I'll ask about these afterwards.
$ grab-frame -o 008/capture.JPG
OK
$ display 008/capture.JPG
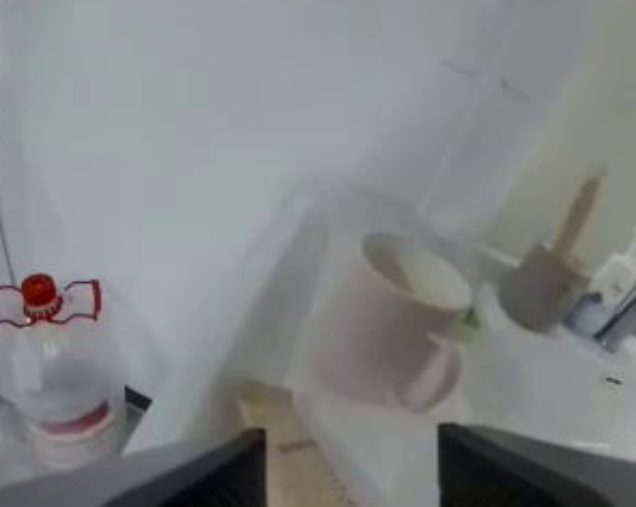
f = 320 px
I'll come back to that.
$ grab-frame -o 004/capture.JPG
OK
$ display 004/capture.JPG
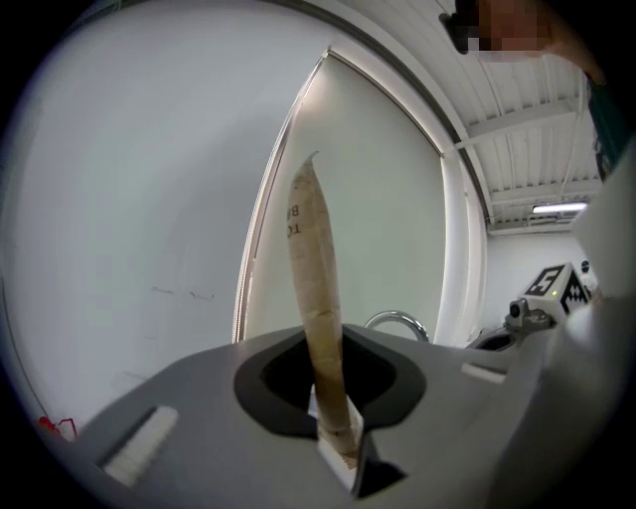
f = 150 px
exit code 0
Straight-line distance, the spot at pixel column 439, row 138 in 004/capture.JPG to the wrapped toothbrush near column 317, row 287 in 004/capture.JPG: 190 centimeters.
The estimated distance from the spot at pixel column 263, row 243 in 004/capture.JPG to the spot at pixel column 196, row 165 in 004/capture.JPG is 25 centimeters.
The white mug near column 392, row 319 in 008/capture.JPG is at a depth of 17 centimeters.
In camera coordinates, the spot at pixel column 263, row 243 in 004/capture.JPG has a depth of 41 centimeters.
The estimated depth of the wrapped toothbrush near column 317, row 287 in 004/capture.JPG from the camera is 8 centimeters.
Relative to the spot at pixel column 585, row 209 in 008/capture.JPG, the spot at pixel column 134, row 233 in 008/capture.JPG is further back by 30 centimeters.
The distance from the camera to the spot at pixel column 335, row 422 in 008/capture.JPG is 18 centimeters.
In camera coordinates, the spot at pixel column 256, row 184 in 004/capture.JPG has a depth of 26 centimeters.
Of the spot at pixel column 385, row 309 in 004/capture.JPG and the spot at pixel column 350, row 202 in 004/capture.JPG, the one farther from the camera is the spot at pixel column 385, row 309 in 004/capture.JPG.
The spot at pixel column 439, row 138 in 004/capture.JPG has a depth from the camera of 101 centimeters.
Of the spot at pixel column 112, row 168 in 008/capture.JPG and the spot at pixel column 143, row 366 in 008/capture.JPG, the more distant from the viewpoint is the spot at pixel column 143, row 366 in 008/capture.JPG.
